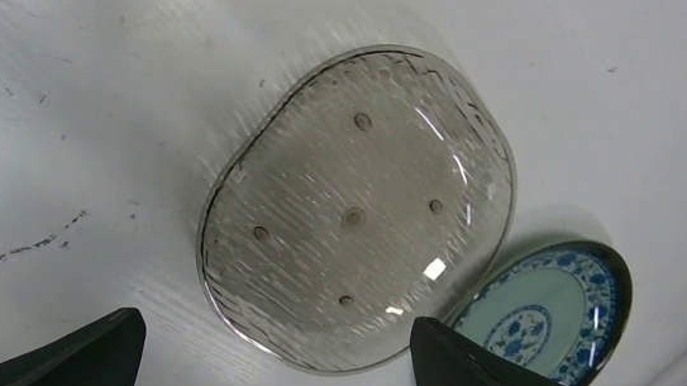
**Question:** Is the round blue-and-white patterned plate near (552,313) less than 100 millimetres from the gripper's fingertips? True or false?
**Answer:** false

